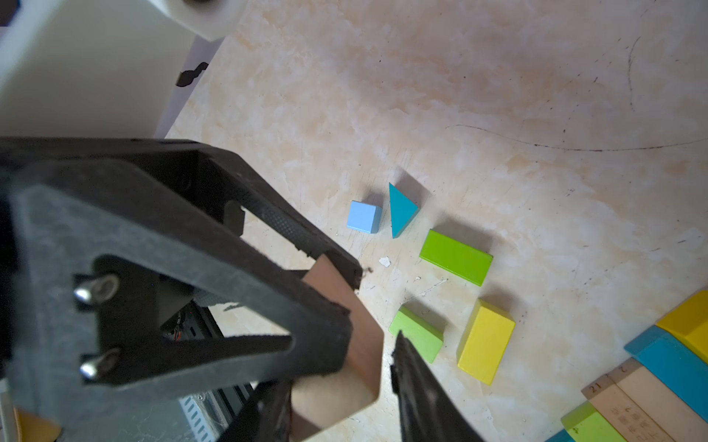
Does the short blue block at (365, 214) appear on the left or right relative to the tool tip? Right, no doubt.
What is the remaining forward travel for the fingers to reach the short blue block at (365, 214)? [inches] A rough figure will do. Approx. 7 inches.
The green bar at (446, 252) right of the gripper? yes
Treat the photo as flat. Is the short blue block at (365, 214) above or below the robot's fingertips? In the photo, the short blue block at (365, 214) is above the robot's fingertips.
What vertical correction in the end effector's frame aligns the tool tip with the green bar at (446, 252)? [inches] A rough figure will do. It's 2 inches down in the gripper's frame.
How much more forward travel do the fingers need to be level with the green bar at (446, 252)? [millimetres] Roughly 140 millimetres ahead of the tips.
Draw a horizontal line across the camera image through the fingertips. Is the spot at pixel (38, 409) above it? No.
